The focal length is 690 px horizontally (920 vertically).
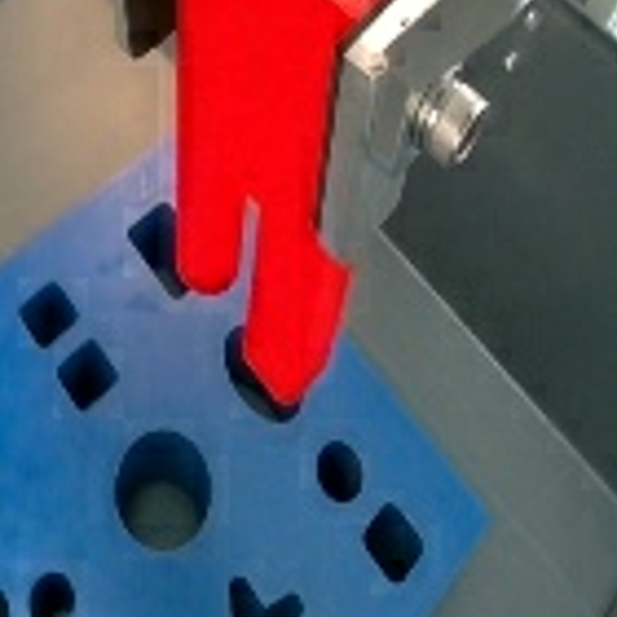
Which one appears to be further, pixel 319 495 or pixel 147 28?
pixel 319 495

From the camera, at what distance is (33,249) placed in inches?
13.44

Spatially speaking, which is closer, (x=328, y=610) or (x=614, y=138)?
(x=328, y=610)

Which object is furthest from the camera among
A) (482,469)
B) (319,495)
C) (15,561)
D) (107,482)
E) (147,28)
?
(482,469)

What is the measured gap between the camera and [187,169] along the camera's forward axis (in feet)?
0.566

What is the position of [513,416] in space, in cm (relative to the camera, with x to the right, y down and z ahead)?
(11.8, 4.6, 42.4)

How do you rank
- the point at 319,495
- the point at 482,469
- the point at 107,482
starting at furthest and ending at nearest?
the point at 482,469, the point at 319,495, the point at 107,482

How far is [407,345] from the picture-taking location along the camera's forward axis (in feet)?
1.407

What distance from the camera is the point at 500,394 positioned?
428mm

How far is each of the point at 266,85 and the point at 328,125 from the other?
0.016 metres

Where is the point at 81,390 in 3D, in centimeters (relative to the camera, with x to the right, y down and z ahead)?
(-11.8, 3.2, 34.8)

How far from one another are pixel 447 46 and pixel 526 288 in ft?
1.052

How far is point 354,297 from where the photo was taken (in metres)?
0.434

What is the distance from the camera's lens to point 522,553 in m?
0.391

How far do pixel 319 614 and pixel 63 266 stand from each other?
0.579 ft

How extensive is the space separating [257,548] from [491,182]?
0.207 metres

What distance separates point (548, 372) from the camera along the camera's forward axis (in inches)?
16.52

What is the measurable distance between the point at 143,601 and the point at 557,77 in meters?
0.277

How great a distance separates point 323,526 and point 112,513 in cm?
9.5

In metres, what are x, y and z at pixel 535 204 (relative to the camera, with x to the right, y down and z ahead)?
(0.123, -0.043, 0.393)

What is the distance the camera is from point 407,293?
445mm

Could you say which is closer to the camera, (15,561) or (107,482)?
(15,561)

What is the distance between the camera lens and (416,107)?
11.2 cm
